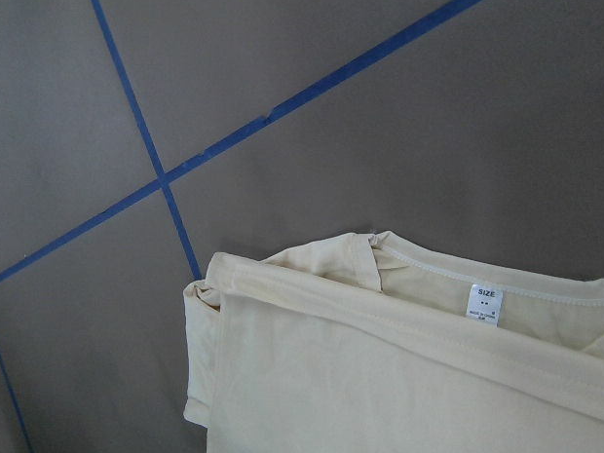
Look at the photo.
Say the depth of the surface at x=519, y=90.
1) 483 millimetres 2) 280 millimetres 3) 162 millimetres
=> 2
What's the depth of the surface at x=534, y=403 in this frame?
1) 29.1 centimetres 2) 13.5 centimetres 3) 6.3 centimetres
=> 1
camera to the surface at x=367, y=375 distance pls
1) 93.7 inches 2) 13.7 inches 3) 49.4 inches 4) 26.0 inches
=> 2
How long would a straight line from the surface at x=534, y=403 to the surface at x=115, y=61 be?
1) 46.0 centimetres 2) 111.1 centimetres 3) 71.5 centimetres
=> 1
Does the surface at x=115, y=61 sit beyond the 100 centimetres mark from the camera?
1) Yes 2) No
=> 2
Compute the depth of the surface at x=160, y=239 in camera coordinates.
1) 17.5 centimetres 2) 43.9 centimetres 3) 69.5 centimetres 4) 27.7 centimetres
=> 2
